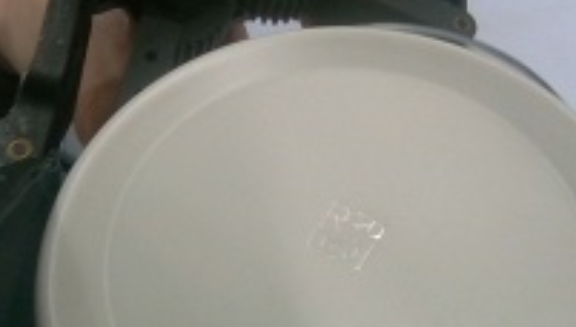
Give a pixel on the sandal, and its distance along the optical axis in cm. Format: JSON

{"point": null, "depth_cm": null}

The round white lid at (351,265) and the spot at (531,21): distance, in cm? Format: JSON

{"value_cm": 37}

